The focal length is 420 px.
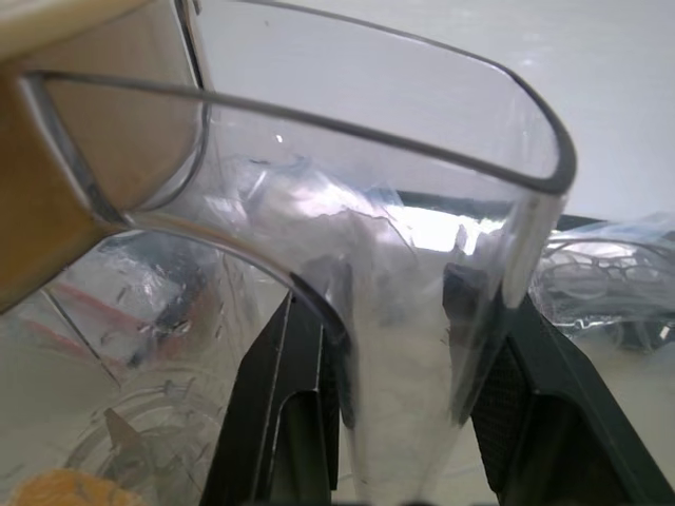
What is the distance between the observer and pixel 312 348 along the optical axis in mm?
69

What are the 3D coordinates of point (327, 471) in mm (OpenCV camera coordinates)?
(-2, 41, 79)

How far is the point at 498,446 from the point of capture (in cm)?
6.8

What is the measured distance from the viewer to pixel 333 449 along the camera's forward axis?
0.070 meters

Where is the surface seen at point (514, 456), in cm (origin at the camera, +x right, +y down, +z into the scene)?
(2.8, 3.3, 6.7)

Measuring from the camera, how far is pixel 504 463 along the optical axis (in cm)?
6.9

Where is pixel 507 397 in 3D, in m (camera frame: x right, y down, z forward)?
(0.026, 0.022, 0.063)

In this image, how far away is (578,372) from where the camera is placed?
6.6cm

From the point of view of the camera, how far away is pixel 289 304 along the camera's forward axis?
0.069 metres

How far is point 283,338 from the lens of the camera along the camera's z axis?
0.065 meters

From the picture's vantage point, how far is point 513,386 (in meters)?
0.062

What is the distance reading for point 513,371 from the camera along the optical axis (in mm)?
63
